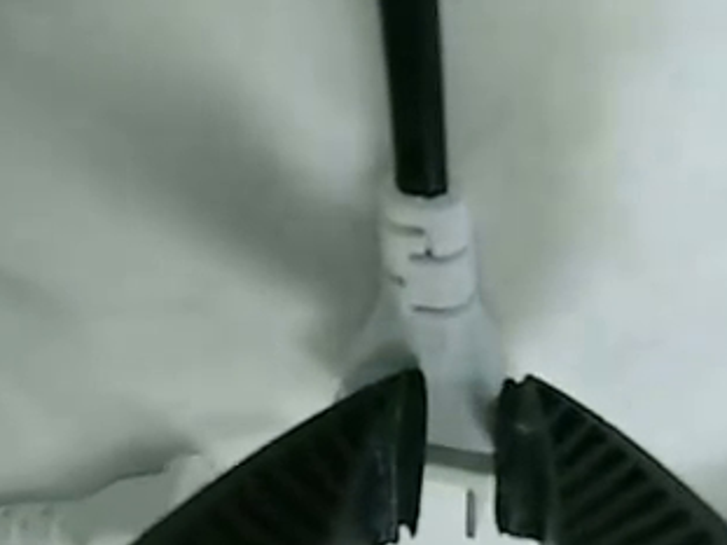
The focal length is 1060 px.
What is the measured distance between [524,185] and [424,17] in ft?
0.067

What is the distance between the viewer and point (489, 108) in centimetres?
9.0

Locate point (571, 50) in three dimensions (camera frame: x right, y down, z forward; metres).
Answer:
(0.017, -0.018, 0.083)

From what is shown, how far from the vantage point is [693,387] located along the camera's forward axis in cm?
11.5

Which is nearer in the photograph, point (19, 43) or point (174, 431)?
point (19, 43)

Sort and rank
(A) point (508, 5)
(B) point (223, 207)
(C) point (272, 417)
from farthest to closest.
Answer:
1. (C) point (272, 417)
2. (B) point (223, 207)
3. (A) point (508, 5)

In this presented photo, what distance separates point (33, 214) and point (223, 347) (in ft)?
0.085

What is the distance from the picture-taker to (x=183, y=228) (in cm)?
10.8

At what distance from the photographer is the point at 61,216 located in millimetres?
109

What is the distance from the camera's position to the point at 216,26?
8.8 centimetres

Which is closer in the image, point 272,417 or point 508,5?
point 508,5

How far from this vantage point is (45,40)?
92mm

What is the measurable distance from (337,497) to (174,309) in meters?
0.029

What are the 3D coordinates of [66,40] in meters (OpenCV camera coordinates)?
(-0.025, -0.019, 0.092)

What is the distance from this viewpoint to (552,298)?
10.7 centimetres

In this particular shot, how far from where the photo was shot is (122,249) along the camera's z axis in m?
0.112

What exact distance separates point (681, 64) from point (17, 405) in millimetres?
96
